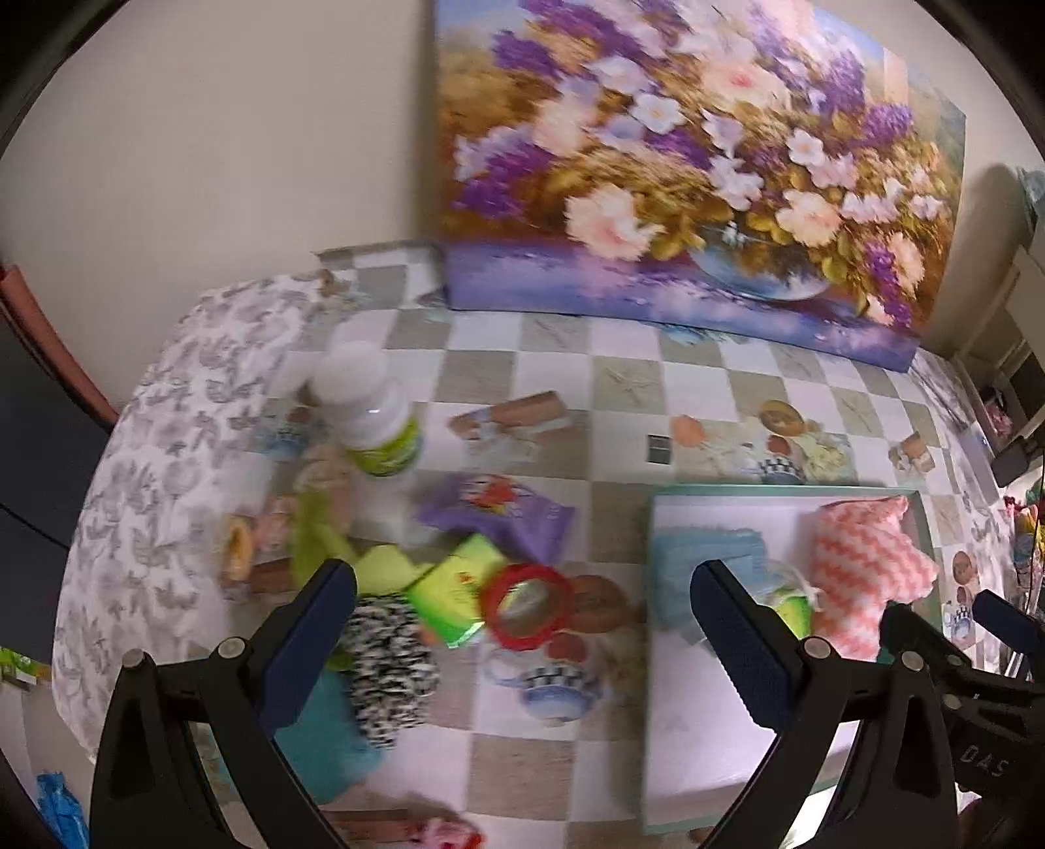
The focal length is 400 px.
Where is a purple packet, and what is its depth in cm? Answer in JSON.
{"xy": [502, 516], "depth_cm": 23.6}
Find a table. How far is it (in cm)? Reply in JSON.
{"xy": [627, 384], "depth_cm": 33.3}
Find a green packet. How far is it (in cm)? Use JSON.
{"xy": [457, 593], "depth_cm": 22.7}
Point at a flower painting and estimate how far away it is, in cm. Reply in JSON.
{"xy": [706, 164], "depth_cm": 25.4}
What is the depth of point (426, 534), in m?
0.273
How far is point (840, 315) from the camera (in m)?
0.319
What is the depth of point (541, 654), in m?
0.230
